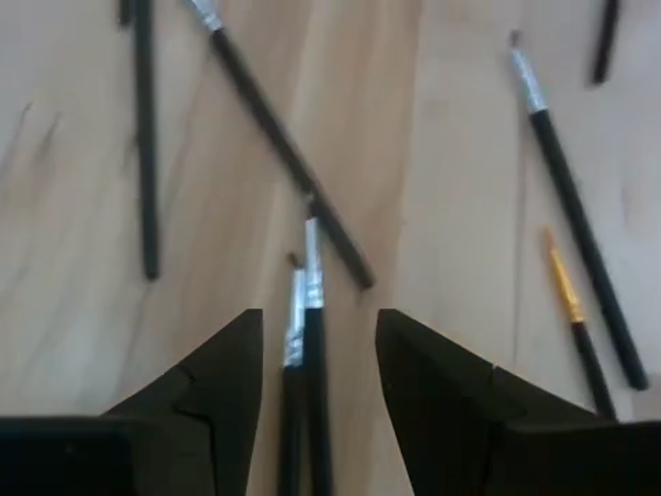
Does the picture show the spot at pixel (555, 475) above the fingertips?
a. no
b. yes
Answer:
a.
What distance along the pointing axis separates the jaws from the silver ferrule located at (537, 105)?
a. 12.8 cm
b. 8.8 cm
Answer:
b.
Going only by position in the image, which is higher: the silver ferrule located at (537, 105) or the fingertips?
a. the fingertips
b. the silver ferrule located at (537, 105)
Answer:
b.
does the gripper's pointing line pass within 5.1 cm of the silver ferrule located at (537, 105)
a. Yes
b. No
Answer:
b.
